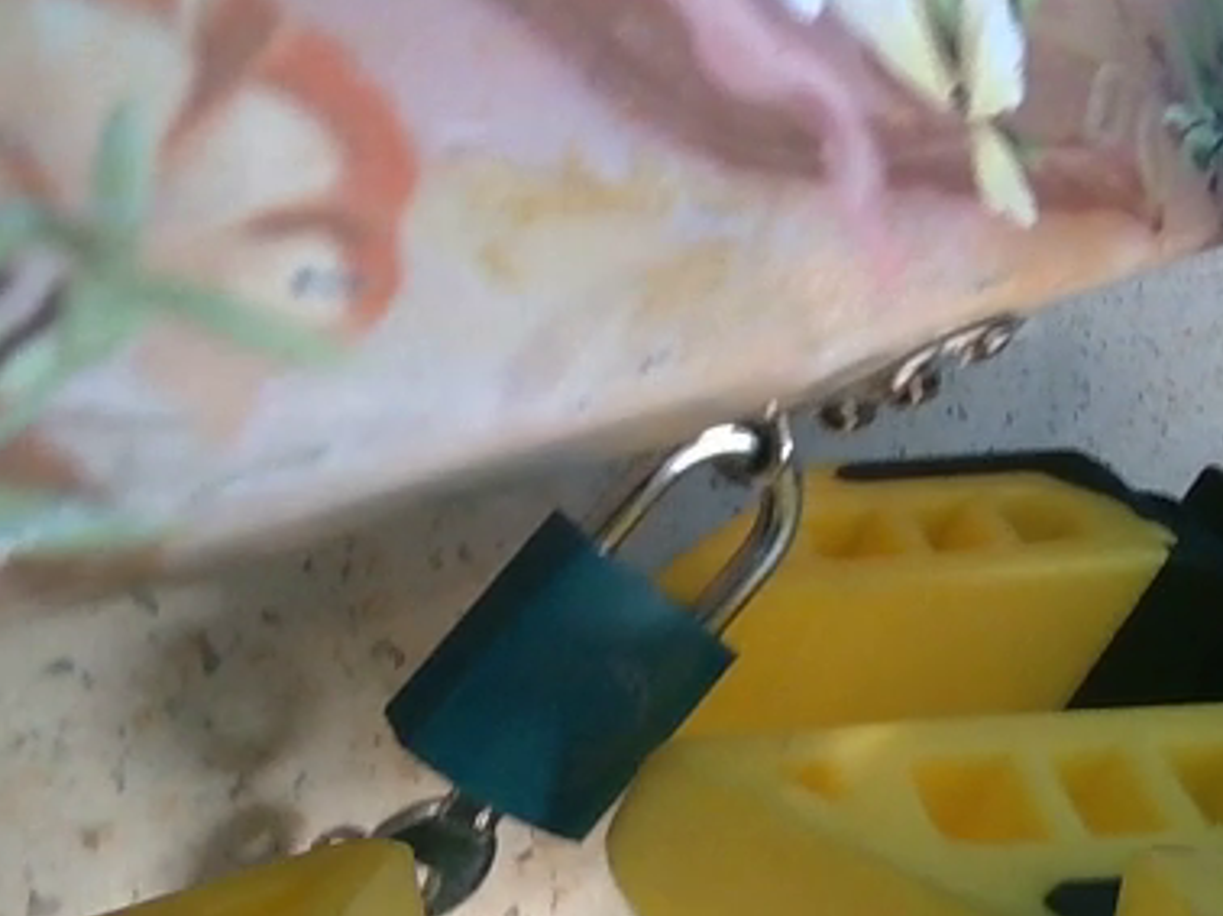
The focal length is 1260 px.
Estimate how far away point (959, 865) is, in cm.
9.9
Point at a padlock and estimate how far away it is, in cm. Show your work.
Pixel: (574, 661)
Edges: (522, 547), (701, 701)
Apparent size = √((701 − 522)² + (701 − 547)²) = 236 px
Actual size ≈ 2.1 cm
Distance = focal length × actual size / apparent size = 1260 × 2.1 / 236 = 11.2 cm
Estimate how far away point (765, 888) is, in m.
0.104
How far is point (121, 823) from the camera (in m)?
0.121
